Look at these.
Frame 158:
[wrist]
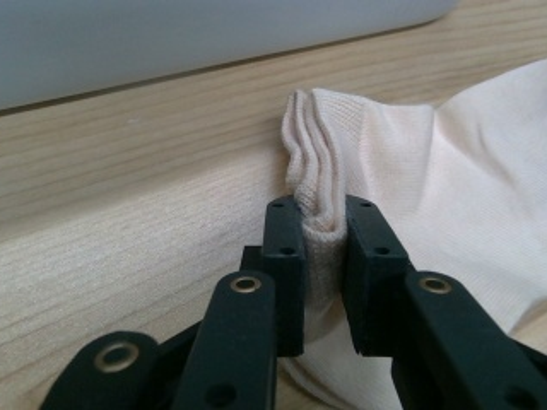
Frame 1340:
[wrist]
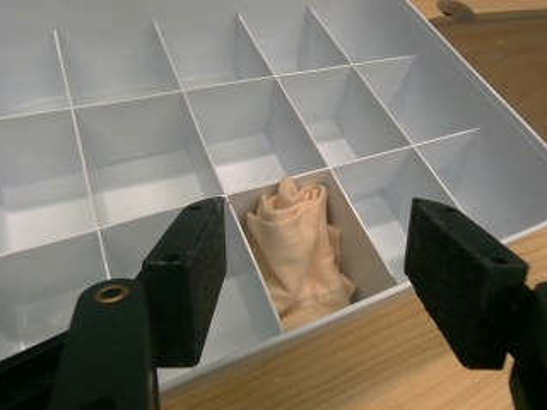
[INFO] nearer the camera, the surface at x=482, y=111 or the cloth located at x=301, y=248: The cloth located at x=301, y=248.
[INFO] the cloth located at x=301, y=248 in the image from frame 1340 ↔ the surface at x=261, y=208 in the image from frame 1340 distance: 2.9 cm.
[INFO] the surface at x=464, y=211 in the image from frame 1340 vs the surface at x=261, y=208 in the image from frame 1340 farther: The surface at x=464, y=211 in the image from frame 1340.
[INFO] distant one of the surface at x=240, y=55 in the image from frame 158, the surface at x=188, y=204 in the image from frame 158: The surface at x=240, y=55 in the image from frame 158.
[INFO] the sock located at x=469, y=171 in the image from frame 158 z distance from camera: 12.9 cm.
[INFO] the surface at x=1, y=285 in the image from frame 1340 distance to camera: 17.6 cm.
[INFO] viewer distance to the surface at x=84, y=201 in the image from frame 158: 11.5 cm.
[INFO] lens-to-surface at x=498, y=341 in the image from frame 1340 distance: 7.0 cm.
